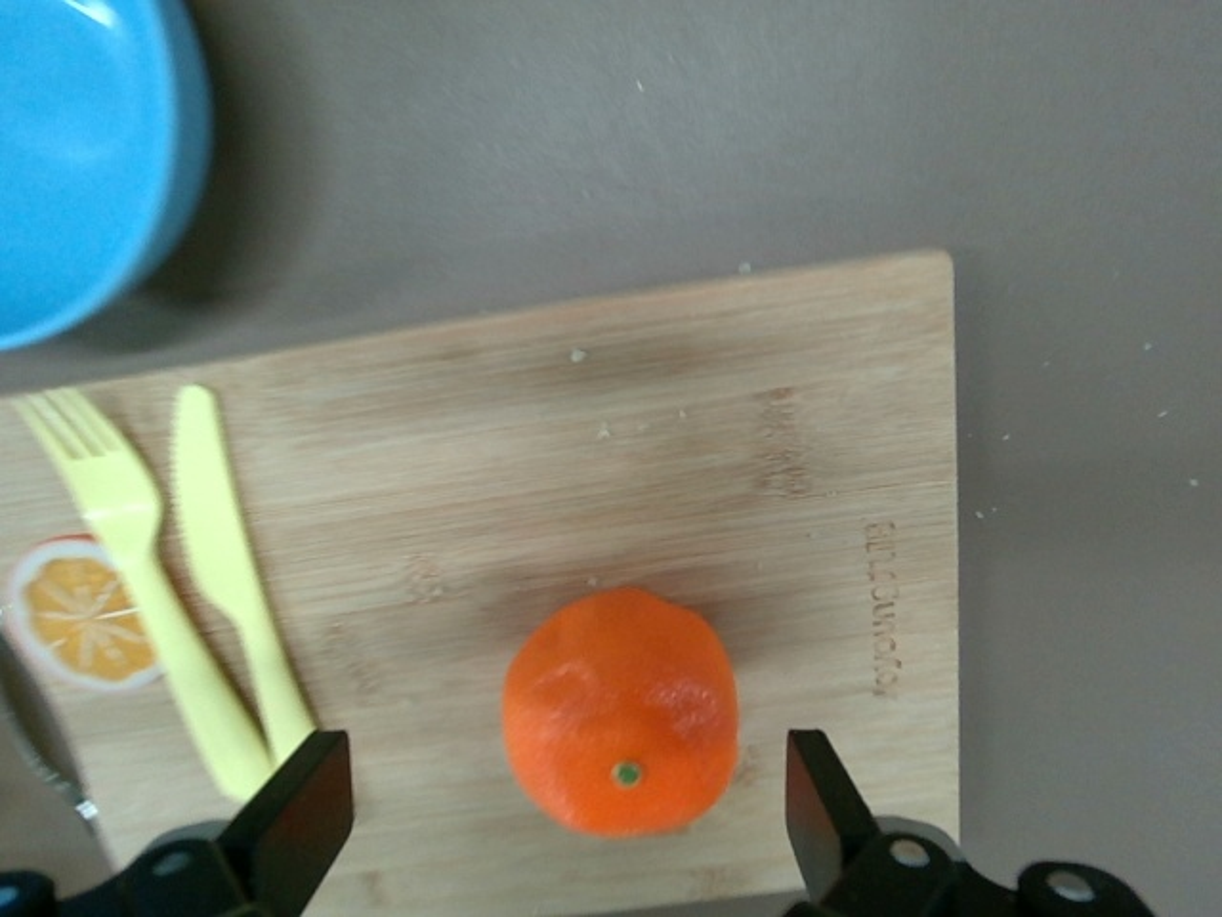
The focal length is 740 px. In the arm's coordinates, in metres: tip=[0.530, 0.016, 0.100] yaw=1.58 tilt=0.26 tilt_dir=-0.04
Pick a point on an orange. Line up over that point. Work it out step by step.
Orange: pixel (619, 711)
Going straight down, the gripper lands at: (585, 602)
Offset right in the picture: about 0.011 m
Offset up in the picture: about -0.016 m
Picture right, in the arm's axes = (cos(yaw), sin(yaw)) = (cos(1.58), sin(1.58)) = (-0.009, 1.000)
Picture up, in the arm's axes = (-sin(yaw), cos(yaw)) = (-1.000, -0.009)
Move = offset right * picture right + offset up * picture up = 0.011 * (-0.009, 1.000) + (-0.016) * (-1.000, -0.009) = (0.016, 0.011) m
Goal = tip + move = (0.530, 0.016) + (0.016, 0.011) = (0.546, 0.027) m
Length of the move = sqrt(0.016^2 + 0.011^2) = 0.019 m
Lined up before moving (within 0.02 m)? 0.019 < 0.02, so yes
